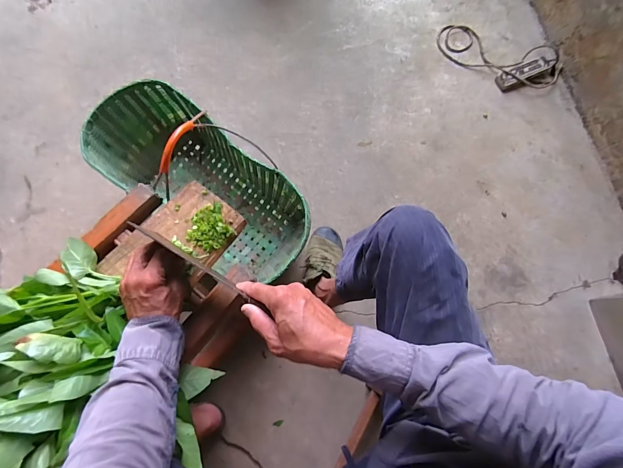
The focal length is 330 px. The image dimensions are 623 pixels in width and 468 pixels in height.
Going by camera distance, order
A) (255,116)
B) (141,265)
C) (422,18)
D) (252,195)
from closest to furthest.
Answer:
(141,265)
(252,195)
(255,116)
(422,18)

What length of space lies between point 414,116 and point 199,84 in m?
0.732

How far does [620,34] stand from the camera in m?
0.955

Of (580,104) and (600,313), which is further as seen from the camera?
(580,104)

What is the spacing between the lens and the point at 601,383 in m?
0.925

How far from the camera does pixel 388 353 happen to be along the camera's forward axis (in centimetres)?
33.5

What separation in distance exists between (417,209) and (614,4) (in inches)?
41.89

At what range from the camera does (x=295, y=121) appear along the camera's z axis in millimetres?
1078

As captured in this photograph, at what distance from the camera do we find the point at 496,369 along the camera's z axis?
33.1 centimetres

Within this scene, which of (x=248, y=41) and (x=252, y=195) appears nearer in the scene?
(x=252, y=195)

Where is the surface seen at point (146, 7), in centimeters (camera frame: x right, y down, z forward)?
(-59.8, -81.9, 119.1)

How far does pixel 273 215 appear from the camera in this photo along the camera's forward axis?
3.068 feet

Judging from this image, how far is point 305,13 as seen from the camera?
1.219 m

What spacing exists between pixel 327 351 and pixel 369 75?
1.051m

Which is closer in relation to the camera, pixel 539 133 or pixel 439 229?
pixel 439 229

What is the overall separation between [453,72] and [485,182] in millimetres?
412

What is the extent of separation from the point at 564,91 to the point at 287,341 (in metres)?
1.334

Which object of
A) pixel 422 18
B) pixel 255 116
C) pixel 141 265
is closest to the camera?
pixel 141 265

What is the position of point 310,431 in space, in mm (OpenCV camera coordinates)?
(-2, 506, 843)

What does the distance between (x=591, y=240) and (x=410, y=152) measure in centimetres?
61.8

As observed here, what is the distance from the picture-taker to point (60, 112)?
1051 mm

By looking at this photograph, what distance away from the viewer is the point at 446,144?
1.066 metres

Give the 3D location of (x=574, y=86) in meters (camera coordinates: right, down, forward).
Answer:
(0.888, -0.498, 1.107)
